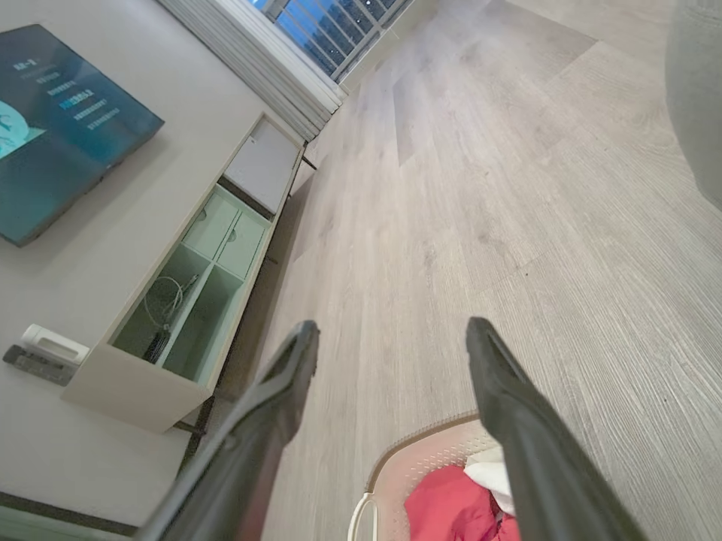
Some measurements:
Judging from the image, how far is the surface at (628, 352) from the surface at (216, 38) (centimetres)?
375.5 cm
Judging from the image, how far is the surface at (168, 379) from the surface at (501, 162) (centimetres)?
117.9 cm
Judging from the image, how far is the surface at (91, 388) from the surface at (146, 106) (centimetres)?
184.0 cm
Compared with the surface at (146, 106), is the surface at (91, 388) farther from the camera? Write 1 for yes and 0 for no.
0
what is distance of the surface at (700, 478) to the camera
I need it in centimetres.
37.7 cm
